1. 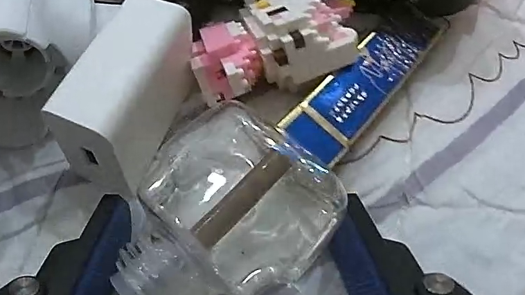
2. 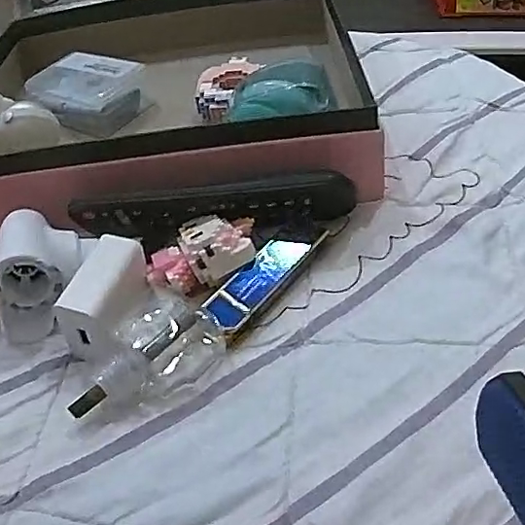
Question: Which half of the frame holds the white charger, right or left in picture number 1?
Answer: left

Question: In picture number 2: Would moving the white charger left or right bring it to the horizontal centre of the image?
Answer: right

